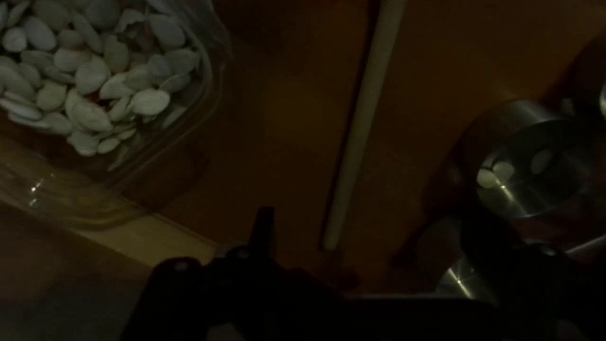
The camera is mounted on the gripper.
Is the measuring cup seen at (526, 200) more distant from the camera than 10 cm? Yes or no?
yes
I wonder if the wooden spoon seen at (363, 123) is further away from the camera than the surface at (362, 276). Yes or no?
no
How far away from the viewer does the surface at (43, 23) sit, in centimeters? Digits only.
16.2
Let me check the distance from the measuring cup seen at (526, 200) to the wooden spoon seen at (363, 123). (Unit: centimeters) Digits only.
12.1
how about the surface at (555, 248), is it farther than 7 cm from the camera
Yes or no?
yes
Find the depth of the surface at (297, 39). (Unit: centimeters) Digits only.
19.6
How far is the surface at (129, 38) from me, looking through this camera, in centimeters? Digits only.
17.1
